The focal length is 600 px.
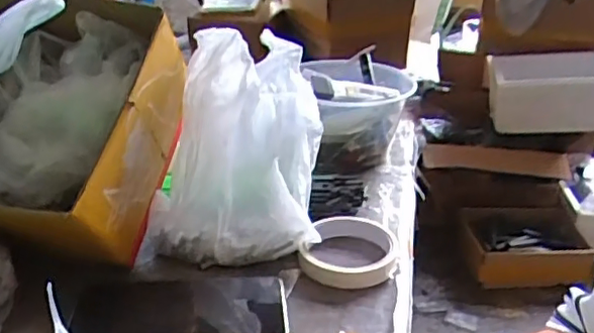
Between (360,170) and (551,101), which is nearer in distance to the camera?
(360,170)

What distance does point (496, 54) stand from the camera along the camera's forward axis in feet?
5.399

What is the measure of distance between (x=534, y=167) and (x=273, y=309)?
1214 mm

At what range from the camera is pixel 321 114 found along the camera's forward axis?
2.137 ft

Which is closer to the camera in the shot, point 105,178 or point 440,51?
point 105,178

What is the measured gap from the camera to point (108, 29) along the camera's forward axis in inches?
20.61

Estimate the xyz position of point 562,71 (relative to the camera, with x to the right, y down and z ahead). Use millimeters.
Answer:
(662, -238, 1505)

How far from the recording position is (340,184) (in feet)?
1.999

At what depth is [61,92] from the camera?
51.5 centimetres

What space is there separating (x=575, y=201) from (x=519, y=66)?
0.434 m

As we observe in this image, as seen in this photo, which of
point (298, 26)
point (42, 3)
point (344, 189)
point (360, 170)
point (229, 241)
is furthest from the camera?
point (298, 26)

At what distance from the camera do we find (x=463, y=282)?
5.405 ft

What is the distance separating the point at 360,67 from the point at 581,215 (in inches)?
45.79

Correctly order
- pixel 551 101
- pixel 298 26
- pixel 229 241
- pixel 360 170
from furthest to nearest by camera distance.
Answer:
pixel 298 26 → pixel 551 101 → pixel 360 170 → pixel 229 241

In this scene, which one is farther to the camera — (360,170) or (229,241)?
(360,170)

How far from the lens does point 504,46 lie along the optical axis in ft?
5.353

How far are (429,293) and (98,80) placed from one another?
1.280 meters

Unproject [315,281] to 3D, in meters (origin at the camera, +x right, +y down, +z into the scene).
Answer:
(0.016, 0.099, 0.520)

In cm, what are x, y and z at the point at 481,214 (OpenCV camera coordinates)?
(52.4, 13.6, 171.4)

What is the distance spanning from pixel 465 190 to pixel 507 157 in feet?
0.523

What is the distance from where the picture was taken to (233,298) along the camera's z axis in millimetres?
657

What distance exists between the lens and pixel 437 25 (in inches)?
85.80

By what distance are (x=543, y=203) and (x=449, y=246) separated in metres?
0.293
